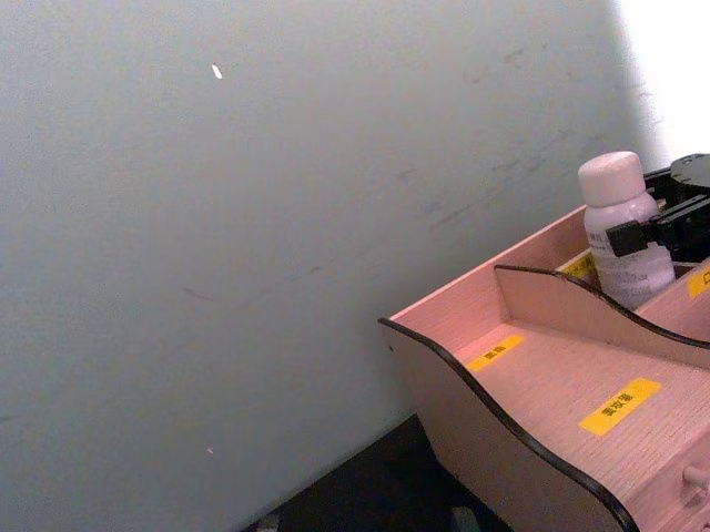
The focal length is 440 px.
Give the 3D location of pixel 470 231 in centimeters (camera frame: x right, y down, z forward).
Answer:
(11.8, -2.9, 45.3)

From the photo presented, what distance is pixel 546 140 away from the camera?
459 millimetres

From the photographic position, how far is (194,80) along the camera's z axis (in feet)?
1.119

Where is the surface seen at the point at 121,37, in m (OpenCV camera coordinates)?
(-0.173, -0.164, 0.319)

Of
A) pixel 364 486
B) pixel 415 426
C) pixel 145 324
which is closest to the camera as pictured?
pixel 145 324

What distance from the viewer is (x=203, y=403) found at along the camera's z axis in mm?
403

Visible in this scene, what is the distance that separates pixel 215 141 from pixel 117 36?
3.89 inches

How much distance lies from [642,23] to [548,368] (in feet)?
1.324

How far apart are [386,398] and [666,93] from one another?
18.52 inches

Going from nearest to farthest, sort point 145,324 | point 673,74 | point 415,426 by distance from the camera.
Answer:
1. point 145,324
2. point 415,426
3. point 673,74

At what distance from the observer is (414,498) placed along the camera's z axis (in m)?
0.376

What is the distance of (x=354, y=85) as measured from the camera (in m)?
0.383

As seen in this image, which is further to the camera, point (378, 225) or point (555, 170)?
point (555, 170)

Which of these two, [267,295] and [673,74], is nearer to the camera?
[267,295]

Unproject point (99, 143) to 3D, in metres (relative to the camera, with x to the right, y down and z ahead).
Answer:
(-0.196, -0.088, 0.329)

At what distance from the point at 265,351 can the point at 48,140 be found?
243 mm

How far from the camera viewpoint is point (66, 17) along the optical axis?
0.305 metres

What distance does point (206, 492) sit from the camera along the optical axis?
0.423 m

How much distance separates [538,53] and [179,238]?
15.22 inches

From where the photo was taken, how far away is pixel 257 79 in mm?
356

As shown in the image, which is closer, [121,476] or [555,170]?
[121,476]

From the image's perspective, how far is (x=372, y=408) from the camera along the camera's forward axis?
462mm

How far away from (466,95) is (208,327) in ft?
1.063
